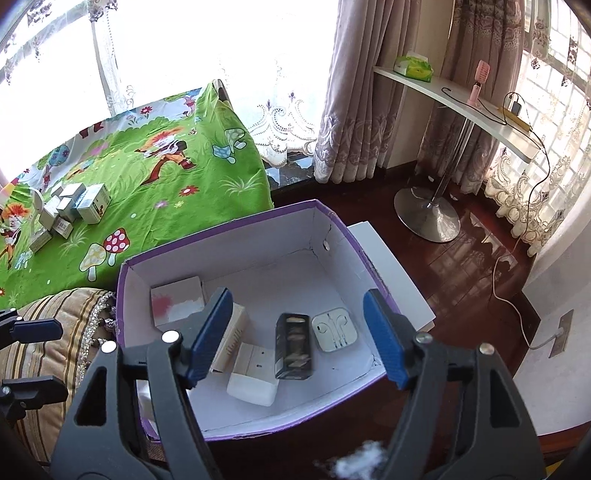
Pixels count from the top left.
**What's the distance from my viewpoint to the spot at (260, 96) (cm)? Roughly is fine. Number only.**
82

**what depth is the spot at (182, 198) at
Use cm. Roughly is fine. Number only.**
34

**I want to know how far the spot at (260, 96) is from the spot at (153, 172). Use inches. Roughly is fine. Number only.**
25

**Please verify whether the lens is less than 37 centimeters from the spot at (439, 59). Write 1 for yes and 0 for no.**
0

